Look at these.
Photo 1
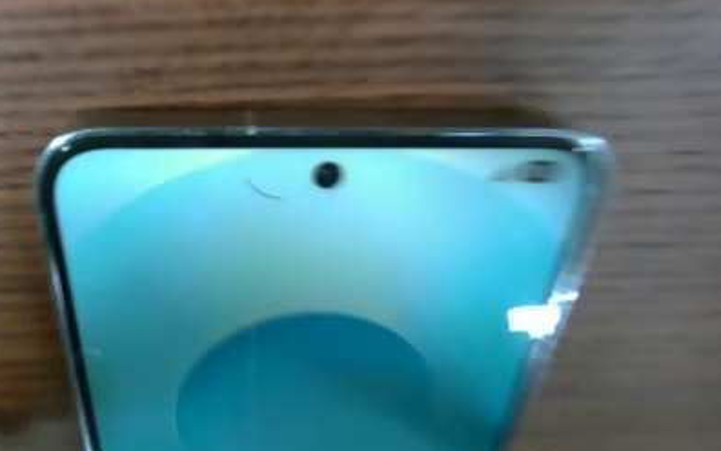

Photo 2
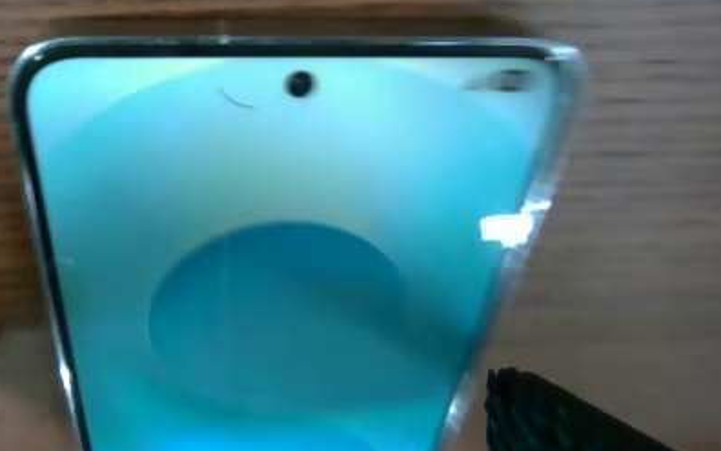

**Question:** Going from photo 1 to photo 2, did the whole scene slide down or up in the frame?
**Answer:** up

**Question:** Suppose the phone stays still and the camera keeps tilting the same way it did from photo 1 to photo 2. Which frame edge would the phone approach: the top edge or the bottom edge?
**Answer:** the top edge

